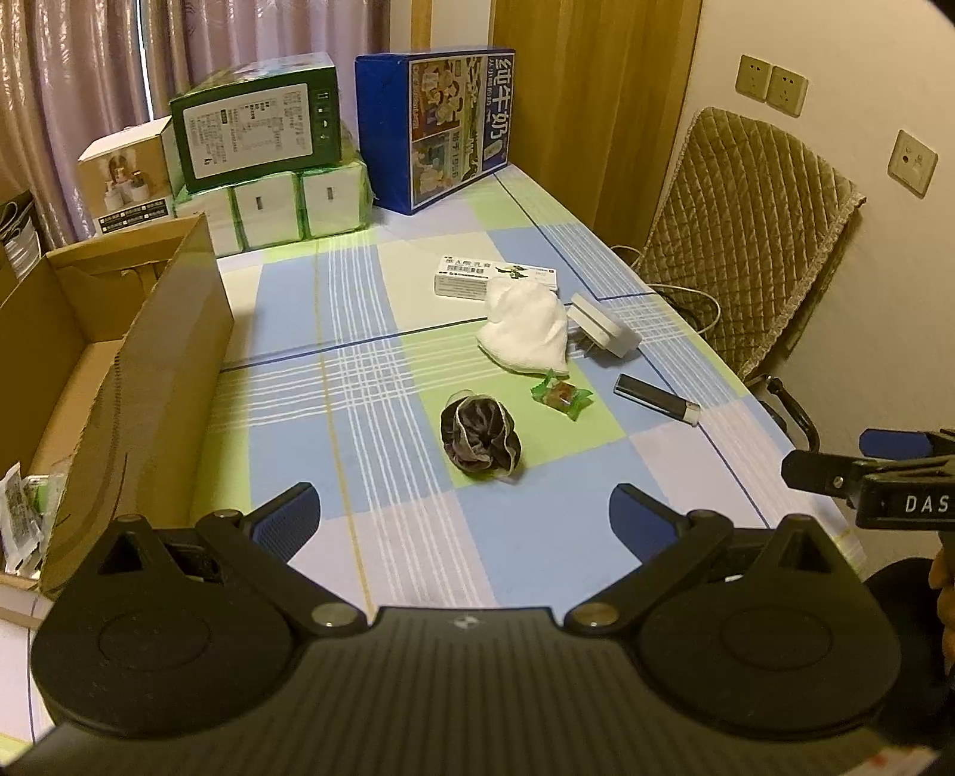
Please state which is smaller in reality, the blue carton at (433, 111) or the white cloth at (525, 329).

white cloth

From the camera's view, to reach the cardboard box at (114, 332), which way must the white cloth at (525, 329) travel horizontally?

left

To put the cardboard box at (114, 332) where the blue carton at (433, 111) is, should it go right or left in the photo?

right

